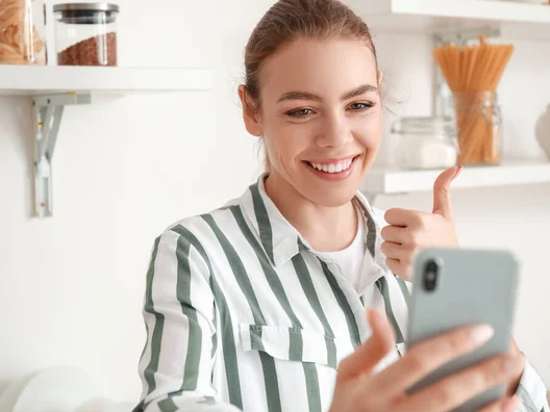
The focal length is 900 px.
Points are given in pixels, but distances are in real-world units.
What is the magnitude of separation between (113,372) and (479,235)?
925 millimetres

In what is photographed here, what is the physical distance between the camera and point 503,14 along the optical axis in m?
1.72

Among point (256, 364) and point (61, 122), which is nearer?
point (256, 364)

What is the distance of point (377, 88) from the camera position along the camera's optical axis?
47.1 inches

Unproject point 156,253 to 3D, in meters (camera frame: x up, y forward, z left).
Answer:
(-0.06, 1.09, 0.14)

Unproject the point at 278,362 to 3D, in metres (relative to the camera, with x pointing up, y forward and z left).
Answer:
(-0.19, 1.11, 0.00)

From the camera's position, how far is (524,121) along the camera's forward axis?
211 centimetres

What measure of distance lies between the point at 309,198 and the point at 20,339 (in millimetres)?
568

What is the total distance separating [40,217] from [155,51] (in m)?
0.35

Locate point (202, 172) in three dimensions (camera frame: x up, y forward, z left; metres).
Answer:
(0.06, 1.62, 0.13)

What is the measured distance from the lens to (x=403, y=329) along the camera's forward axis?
1235mm

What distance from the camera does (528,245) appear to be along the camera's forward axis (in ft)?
7.07

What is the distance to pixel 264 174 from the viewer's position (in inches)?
49.9

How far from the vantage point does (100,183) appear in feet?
4.91

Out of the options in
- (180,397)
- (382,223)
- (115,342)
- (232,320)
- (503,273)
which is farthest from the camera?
(115,342)

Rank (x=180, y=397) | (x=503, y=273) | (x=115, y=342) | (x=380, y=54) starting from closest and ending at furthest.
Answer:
(x=503, y=273) < (x=180, y=397) < (x=115, y=342) < (x=380, y=54)

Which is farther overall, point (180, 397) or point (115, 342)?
point (115, 342)

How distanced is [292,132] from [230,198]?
1.71 ft

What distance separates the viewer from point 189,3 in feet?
5.17

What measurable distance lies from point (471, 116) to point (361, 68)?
0.72m

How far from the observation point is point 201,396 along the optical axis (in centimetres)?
92

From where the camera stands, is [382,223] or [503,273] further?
[382,223]

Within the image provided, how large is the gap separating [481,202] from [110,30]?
1063 mm
